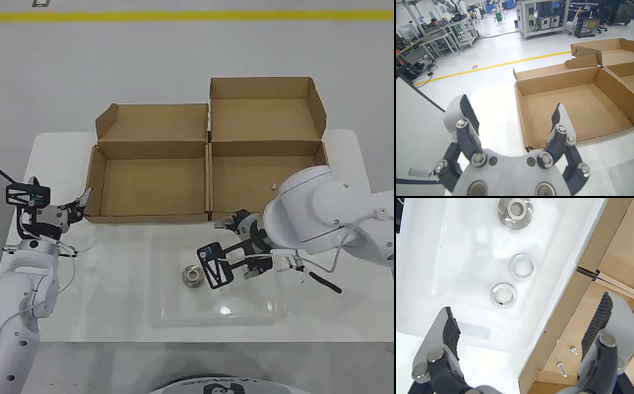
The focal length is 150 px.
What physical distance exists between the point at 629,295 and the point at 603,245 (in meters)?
0.106

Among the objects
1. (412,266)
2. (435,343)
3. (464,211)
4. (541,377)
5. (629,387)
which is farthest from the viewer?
(541,377)

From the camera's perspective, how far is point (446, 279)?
0.921 feet

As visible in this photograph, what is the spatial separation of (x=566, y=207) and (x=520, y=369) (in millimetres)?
376

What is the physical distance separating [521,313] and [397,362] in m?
0.289

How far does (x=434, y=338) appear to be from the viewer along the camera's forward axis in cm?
9.7

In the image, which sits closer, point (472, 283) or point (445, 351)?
point (445, 351)

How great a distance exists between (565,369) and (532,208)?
393mm

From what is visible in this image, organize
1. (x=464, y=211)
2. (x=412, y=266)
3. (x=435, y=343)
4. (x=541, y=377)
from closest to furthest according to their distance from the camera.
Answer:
(x=435, y=343), (x=464, y=211), (x=412, y=266), (x=541, y=377)

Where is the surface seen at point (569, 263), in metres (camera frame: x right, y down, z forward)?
(0.104, -0.064, 0.289)

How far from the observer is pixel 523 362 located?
0.378 m

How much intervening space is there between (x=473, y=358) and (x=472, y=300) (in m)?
0.147

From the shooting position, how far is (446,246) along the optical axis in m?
0.260

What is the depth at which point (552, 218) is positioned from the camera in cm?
25.6

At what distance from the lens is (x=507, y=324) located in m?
0.330

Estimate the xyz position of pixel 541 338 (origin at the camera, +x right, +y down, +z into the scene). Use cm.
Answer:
(5.7, 10.0, 34.6)

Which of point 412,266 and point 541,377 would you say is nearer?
point 412,266

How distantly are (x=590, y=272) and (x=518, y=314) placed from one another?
165 mm

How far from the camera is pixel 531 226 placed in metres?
0.258

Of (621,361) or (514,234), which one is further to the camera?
(514,234)

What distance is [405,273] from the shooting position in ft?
0.633

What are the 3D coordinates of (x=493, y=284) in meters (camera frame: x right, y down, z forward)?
(-0.041, -0.020, 0.293)

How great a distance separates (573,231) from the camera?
266mm
